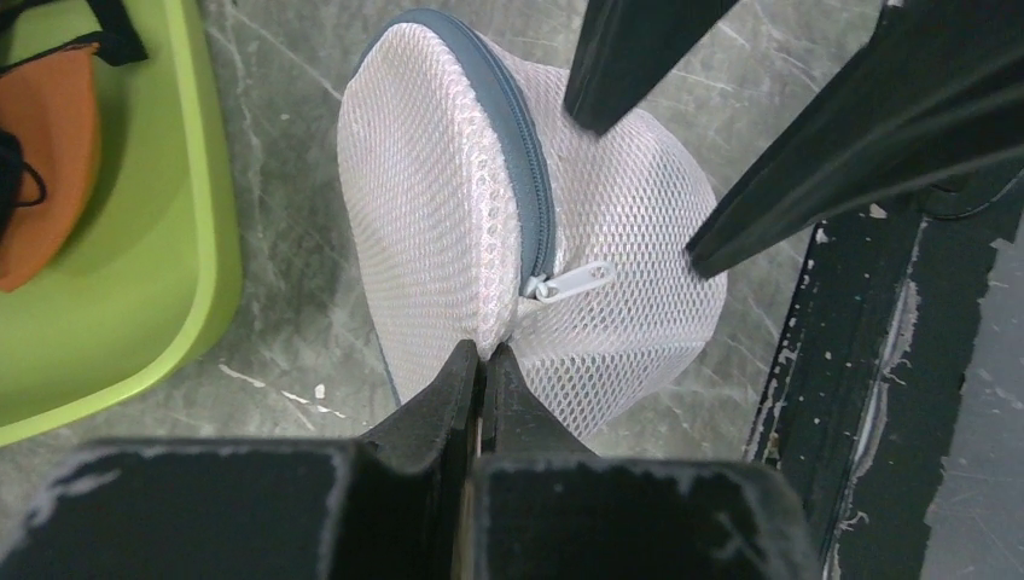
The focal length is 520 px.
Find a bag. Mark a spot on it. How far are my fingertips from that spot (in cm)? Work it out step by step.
Where the fingertips would meet: pixel (489, 354), depth ~ 14.9 cm
Bag: pixel (524, 220), depth ~ 13.1 cm
Forward = object depth - fingertip depth = 13.1 - 14.9 = -1.8 cm
Right of the fingertips ~ 1.0 cm
Down from the fingertips ~ -3.6 cm
Distance = sqrt(forward**2 + right**2 + down**2) = sqrt((-1.8)**2 + 1.0**2 + (-3.6)**2) = 4.1 cm
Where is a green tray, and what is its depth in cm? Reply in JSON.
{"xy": [122, 311], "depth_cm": 31.3}
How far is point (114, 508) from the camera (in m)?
0.032
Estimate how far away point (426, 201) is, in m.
0.157
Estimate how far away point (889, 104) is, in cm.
6.6
